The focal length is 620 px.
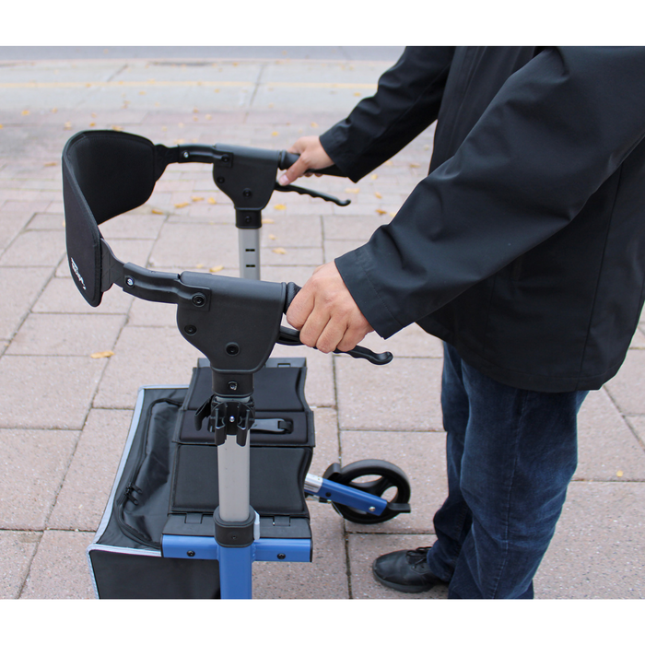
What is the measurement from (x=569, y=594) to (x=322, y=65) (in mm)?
9197

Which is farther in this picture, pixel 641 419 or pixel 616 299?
pixel 641 419

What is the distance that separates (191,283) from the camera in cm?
109

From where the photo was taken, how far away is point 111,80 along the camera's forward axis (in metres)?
8.47

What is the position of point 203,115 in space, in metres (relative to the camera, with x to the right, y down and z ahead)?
(-1.33, -2.30, 6.92)

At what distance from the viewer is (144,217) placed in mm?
4520

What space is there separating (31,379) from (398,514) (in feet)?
5.93

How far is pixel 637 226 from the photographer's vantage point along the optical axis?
1226 mm

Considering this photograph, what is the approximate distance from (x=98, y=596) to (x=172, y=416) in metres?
0.65

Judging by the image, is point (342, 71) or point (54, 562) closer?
point (54, 562)

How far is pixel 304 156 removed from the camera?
1824 millimetres

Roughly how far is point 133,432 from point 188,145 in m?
0.92

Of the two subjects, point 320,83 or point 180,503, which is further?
point 320,83

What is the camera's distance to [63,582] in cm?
200

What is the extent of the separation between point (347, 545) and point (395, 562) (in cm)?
20

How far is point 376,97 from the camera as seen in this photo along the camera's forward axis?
5.96 feet

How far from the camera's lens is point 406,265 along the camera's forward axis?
1.09 meters

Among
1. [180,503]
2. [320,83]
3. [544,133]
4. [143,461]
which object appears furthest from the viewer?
[320,83]

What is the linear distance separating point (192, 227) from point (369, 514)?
2.79 meters

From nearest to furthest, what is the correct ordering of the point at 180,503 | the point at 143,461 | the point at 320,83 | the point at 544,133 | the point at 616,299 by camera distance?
1. the point at 544,133
2. the point at 616,299
3. the point at 180,503
4. the point at 143,461
5. the point at 320,83

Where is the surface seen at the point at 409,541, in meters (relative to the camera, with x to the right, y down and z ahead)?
(0.31, 0.79, 2.23)

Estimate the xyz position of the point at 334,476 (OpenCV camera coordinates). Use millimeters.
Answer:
(44, 540, 2176)

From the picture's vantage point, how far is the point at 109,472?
243 centimetres
